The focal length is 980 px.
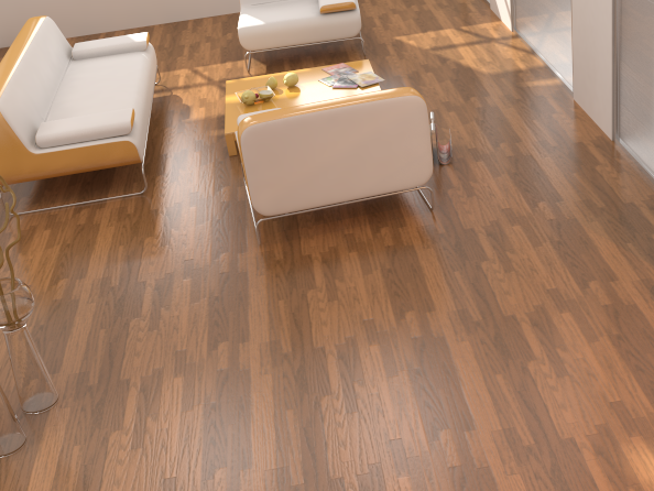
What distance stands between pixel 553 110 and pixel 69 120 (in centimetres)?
286

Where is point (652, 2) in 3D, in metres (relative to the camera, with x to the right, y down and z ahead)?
(1.53, -1.14, 4.53)

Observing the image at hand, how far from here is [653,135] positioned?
480 cm

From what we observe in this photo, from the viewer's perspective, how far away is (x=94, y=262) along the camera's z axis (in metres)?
4.97

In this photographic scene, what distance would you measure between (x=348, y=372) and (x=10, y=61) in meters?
3.38

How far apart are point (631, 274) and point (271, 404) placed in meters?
1.66

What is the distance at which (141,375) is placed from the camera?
4.02 meters

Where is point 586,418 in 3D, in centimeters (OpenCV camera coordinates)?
(91, 61, 340)

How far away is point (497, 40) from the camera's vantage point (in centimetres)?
725

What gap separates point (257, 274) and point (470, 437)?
1575mm

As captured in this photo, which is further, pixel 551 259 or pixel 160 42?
pixel 160 42

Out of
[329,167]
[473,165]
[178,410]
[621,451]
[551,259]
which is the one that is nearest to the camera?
[621,451]

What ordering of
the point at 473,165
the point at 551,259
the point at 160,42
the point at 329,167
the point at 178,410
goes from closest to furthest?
the point at 178,410
the point at 551,259
the point at 329,167
the point at 473,165
the point at 160,42

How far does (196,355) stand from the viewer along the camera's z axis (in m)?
4.10

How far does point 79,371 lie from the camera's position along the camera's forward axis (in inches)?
162

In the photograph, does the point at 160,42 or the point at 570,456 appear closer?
the point at 570,456

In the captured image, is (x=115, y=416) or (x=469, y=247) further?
(x=469, y=247)

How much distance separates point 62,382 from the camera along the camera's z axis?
13.3ft

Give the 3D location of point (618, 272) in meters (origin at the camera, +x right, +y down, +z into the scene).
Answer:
(1.27, 0.12, 4.20)

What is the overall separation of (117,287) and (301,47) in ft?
11.8

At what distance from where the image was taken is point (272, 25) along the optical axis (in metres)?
7.18

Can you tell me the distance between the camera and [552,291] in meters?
4.15

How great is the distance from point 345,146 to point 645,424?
1995 millimetres
